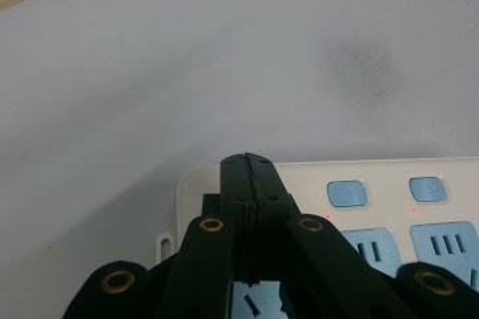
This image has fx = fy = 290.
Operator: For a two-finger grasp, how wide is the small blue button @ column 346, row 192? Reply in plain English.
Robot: Measured across, the small blue button @ column 346, row 192 comes to 0.4in.
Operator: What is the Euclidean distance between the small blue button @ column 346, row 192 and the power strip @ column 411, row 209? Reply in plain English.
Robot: The real-world distance between the small blue button @ column 346, row 192 and the power strip @ column 411, row 209 is approximately 1.2in.
